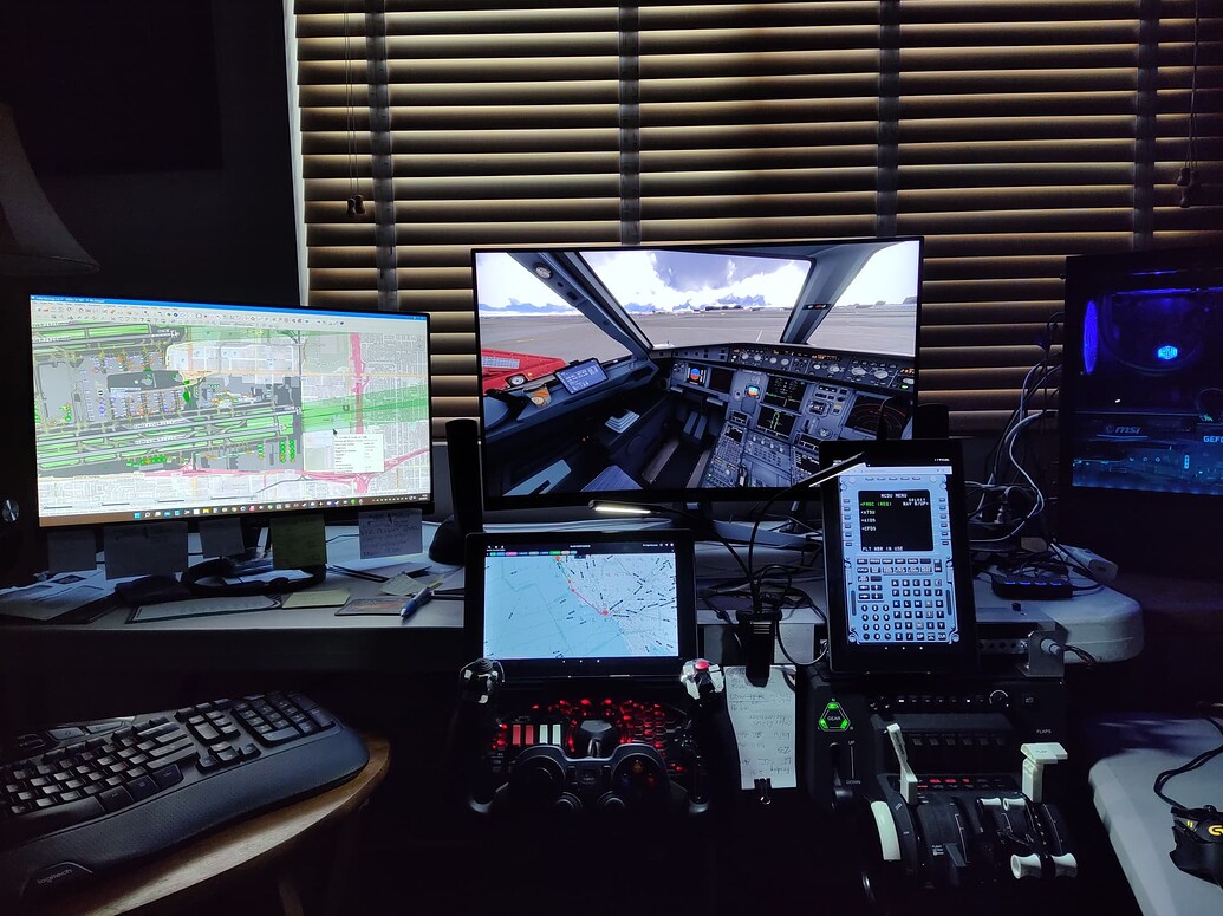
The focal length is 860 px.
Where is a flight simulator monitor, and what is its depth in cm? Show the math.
Position in the image: (690, 365)
Opposite edges: (485, 391), (914, 332)
Size in the image = sqrt((914 - 485)**2 + (391 - 332)**2) = 433 px
True size ~ 57.4 cm
Depth = focal length * true size / size in the image = 860 * 57.4 / 433 = 114.0 cm
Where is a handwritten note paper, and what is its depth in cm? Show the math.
Position in the image: (762, 728)
Opposite edges: (743, 668), (774, 787)
Size in the image = sqrt((774 - 743)**2 + (787 - 668)**2) = 123 px
True size ~ 14.1 cm
Depth = focal length * true size / size in the image = 860 * 14.1 / 123 = 98.6 cm
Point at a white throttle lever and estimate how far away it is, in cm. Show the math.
Position in the image: (904, 765)
Opposite edges: (893, 723), (912, 803)
Size in the image = sqrt((912 - 893)**2 + (803 - 723)**2) = 82 px
True size ~ 8.3 cm
Depth = focal length * true size / size in the image = 860 * 8.3 / 82 = 87.0 cm
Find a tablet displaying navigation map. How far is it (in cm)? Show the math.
Position in the image: (581, 601)
Opposite edges: (468, 598), (694, 605)
Size in the image = sqrt((694 - 468)**2 + (605 - 598)**2) = 226 px
True size ~ 25.4 cm
Depth = focal length * true size / size in the image = 860 * 25.4 / 226 = 96.7 cm
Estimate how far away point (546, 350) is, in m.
1.140
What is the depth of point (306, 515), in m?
1.153
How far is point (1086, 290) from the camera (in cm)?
116.2
